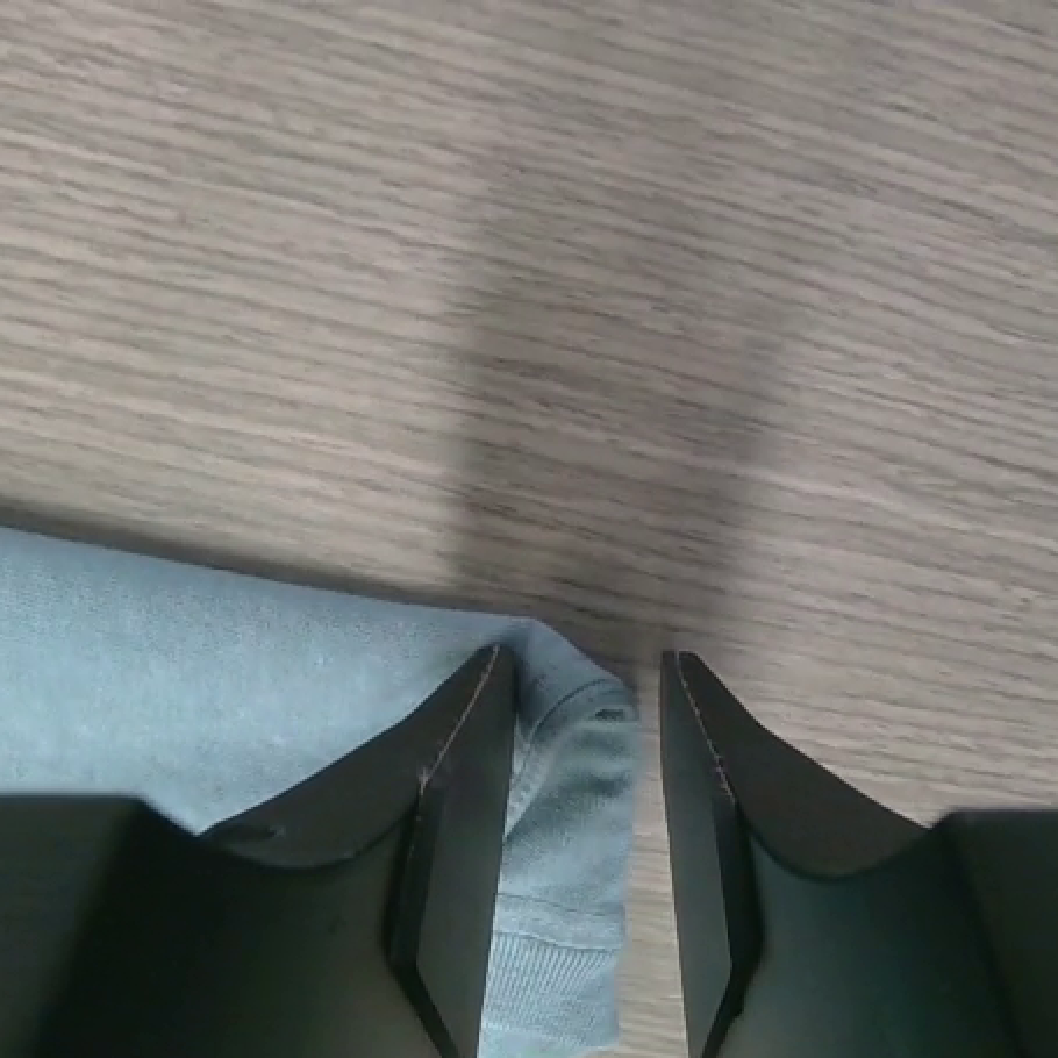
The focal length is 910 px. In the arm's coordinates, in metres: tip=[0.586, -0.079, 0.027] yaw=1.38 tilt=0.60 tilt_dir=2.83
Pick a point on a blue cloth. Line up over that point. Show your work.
Blue cloth: at (19, 661)
Where the gripper would land: (581, 664)
Gap right in the picture: about -0.092 m
Gap up in the picture: about 0.001 m
Picture right, in the arm's axes = (cos(yaw), sin(yaw)) = (cos(1.38), sin(1.38)) = (0.190, 0.982)
Picture up, in the arm's axes = (-sin(yaw), cos(yaw)) = (-0.982, 0.190)
Move = gap right * picture right + gap up * picture up = -0.092 * (0.190, 0.982) + 0.001 * (-0.982, 0.190) = (-0.018, -0.090) m
Goal = tip + move = (0.586, -0.079) + (-0.018, -0.090) = (0.568, -0.169) m
Distance to move = sqrt((-0.018)^2 + (-0.090)^2) = 0.092 m
Lined up before moving (within 0.02 m)? 0.092 >= 0.02, so no
